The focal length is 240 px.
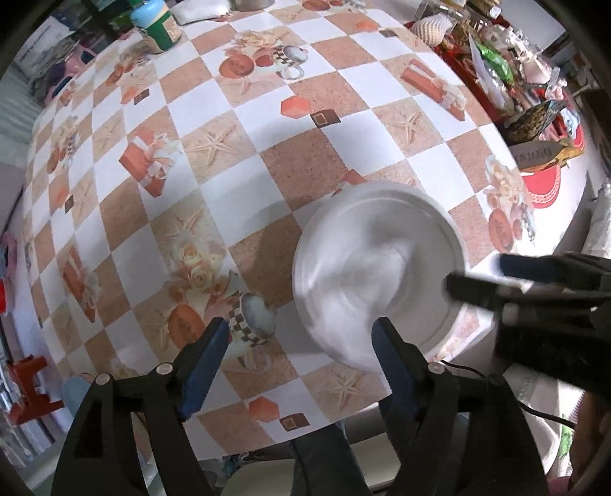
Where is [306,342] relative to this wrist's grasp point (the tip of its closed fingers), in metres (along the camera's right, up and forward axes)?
(0.006, -0.038, 0.066)

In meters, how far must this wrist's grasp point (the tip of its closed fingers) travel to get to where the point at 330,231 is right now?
0.068

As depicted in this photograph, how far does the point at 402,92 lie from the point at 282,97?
139 mm

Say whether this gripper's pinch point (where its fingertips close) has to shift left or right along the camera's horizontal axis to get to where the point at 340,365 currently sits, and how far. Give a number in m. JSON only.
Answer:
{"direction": "right", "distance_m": 0.036}

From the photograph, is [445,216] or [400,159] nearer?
[445,216]

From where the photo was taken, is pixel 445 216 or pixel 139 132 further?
pixel 139 132

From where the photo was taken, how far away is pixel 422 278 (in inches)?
7.23

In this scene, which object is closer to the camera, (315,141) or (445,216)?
(445,216)

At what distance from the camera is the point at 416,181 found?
200 mm

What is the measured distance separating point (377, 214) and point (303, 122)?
0.117 metres

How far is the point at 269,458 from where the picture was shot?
0.706 meters

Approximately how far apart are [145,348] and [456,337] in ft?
1.068

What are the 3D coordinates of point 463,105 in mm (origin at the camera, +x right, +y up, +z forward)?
(214, 202, 199)

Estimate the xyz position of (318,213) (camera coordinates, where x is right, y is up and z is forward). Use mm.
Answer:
(13, 32, 156)

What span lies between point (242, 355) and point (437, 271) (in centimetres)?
18.6

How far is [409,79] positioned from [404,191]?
7.37 inches

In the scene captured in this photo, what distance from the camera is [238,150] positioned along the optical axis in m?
0.201

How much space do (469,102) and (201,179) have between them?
35.2 cm

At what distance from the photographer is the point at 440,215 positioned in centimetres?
15.5

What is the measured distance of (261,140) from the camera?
0.201 metres

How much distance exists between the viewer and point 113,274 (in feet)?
0.648

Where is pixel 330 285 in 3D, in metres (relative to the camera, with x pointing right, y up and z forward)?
(0.024, -0.020, 0.179)

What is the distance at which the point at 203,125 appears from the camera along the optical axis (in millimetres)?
201

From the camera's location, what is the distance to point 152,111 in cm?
20.1

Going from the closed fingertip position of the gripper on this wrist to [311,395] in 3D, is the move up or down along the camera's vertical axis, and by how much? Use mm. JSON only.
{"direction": "down", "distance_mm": 93}
